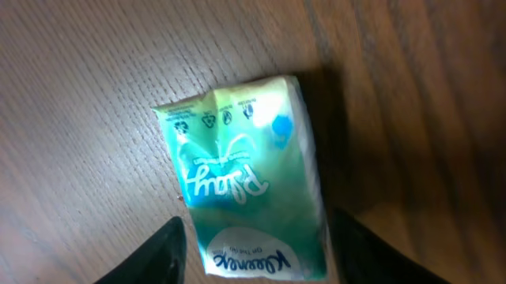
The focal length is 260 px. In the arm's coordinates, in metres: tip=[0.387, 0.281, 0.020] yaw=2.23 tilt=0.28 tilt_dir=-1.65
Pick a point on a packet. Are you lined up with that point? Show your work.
Packet: at (236, 129)
Spot straight below the gripper: (250, 234)
Gap right in the picture ≈ -0.004 m
Gap up in the picture ≈ 0.041 m
Picture right, in the arm's axes = (cos(yaw), sin(yaw)) = (cos(2.23), sin(2.23)) = (-0.612, 0.790)
Picture up, in the arm's axes = (-sin(yaw), cos(yaw)) = (-0.790, -0.612)
Move = gap right · picture right + gap up · picture up = -0.004 · (-0.612, 0.790) + 0.041 · (-0.790, -0.612) = (-0.030, -0.028) m
Goal = tip + move = (0.387, 0.281) + (-0.030, -0.028) = (0.357, 0.253) m
Distance to move = √((-0.030)² + (-0.028)²) = 0.041 m
Lined up (within 0.02 m)? 0.041 ≥ 0.02, so no
